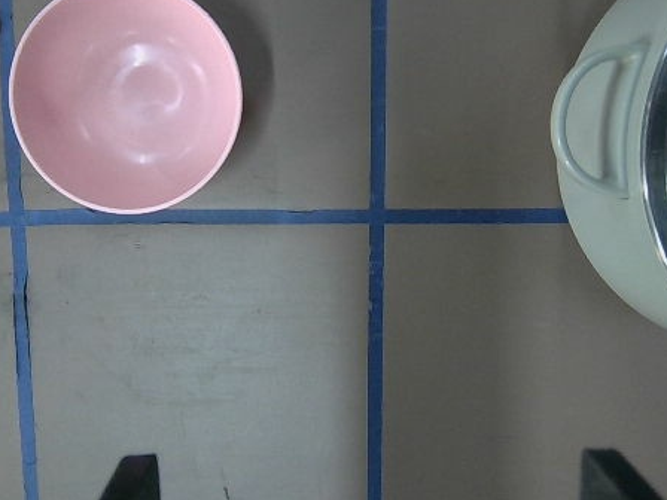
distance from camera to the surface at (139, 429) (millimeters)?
about 475 mm
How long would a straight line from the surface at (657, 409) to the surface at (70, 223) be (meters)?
about 0.410 m
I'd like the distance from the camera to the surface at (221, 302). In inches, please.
about 18.1 in
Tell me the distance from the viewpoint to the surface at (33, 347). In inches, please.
about 18.3 in
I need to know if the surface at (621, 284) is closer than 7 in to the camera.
nope
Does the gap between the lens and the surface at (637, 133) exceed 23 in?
nope
